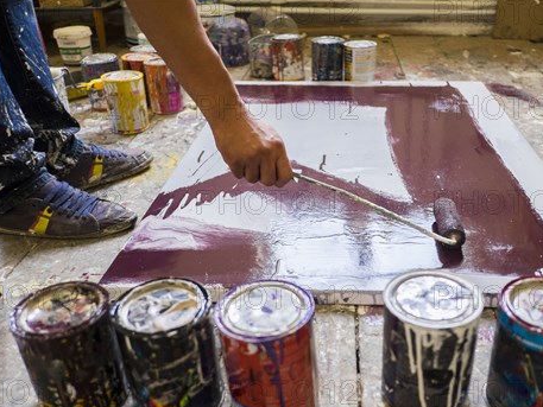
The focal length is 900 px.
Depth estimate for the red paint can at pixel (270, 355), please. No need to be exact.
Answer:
The camera is 91 centimetres from the red paint can at pixel (270, 355).
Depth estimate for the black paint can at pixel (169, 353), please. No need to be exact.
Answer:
The camera is 92 centimetres from the black paint can at pixel (169, 353).
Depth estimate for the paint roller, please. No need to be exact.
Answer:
The camera is 124 centimetres from the paint roller.
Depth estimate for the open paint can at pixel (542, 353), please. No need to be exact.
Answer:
The camera is 91 centimetres from the open paint can at pixel (542, 353).
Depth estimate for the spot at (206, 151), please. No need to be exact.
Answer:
The camera is 159 centimetres from the spot at (206, 151).
